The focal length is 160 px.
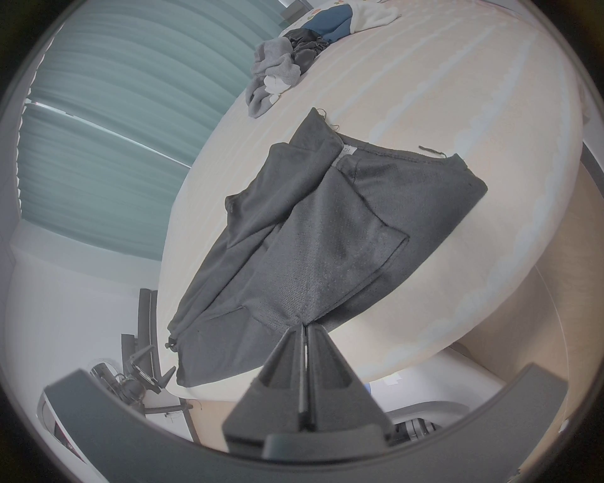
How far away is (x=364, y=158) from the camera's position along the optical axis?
13.2cm

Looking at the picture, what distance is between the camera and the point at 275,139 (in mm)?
252

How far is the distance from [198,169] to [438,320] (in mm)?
1020

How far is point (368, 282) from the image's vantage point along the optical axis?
0.098 metres

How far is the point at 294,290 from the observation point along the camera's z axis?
4.79 inches

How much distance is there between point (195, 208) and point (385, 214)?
57.4cm

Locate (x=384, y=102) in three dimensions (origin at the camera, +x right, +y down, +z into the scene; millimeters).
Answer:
(91, -152, 133)

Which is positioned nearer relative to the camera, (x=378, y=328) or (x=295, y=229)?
(x=378, y=328)

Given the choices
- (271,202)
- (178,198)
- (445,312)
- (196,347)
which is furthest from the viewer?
(178,198)

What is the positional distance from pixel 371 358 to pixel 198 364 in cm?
30.7

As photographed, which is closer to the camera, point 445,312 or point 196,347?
point 445,312

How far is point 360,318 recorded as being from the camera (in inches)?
4.14

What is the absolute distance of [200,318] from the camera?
0.805 feet

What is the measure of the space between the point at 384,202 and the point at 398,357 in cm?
11.2

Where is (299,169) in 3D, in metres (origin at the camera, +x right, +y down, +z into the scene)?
(-0.003, -0.079, 0.172)

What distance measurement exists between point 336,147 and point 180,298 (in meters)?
0.529

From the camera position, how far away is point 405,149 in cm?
11.1

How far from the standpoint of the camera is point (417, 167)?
9.6 centimetres

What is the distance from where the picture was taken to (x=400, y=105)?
12.0 cm

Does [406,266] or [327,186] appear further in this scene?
[327,186]

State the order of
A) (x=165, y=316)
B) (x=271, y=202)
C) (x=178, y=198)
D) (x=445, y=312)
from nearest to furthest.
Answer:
1. (x=445, y=312)
2. (x=271, y=202)
3. (x=165, y=316)
4. (x=178, y=198)

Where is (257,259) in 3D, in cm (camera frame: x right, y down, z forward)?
(-5.2, 2.1, 18.8)

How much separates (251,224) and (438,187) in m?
0.180
